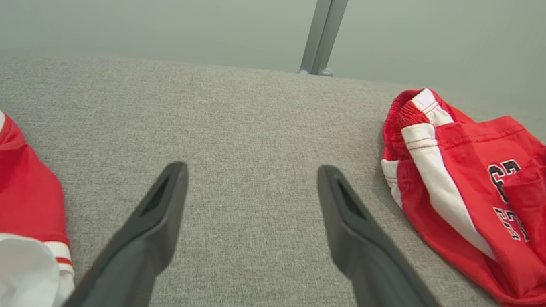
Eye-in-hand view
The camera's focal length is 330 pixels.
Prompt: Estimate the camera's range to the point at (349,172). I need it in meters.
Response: 0.290 m

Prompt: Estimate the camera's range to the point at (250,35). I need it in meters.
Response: 0.631 m

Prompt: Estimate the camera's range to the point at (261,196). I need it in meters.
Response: 0.246 m

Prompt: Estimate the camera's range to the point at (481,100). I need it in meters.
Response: 0.490 m

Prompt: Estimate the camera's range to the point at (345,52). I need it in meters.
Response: 0.721 m

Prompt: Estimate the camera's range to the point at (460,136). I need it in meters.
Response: 0.271 m

